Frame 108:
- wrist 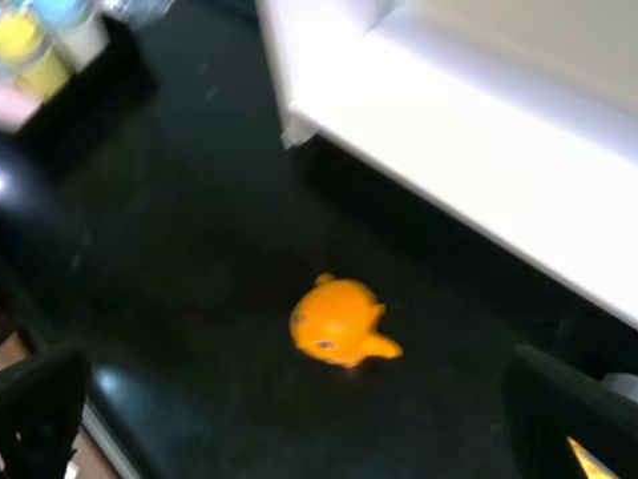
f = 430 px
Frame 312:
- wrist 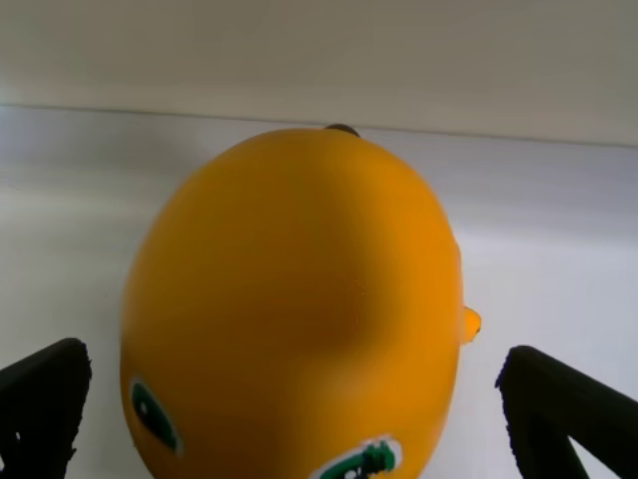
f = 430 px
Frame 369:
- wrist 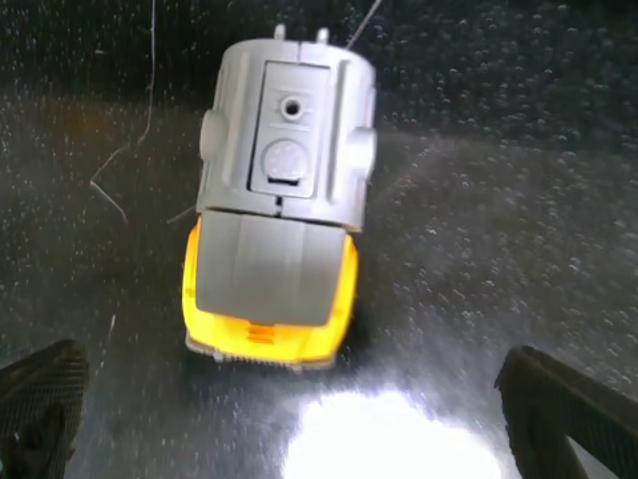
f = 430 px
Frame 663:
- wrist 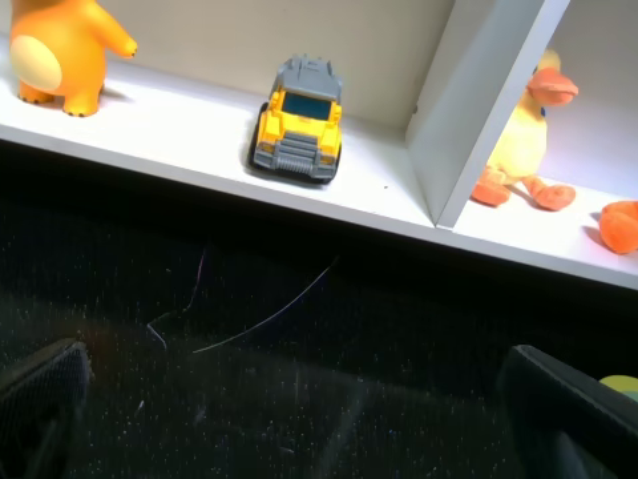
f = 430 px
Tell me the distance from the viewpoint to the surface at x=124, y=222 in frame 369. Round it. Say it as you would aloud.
Seventeen centimetres.
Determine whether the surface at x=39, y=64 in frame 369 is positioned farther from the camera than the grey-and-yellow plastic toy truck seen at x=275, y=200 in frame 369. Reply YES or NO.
YES.
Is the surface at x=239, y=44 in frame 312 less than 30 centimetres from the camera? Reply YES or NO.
YES.
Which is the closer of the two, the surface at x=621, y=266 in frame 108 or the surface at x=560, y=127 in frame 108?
The surface at x=621, y=266 in frame 108.
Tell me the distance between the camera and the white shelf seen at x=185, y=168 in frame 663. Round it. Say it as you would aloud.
Twenty-nine centimetres.
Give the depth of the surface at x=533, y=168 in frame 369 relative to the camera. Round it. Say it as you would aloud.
Twenty centimetres.
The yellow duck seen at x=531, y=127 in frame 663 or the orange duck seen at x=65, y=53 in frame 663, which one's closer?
The orange duck.
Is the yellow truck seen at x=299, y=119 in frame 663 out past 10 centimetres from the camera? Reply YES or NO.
YES.
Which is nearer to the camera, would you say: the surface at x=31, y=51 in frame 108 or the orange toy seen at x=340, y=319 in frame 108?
The orange toy seen at x=340, y=319 in frame 108.
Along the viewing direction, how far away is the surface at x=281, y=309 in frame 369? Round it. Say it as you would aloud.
Eleven centimetres.
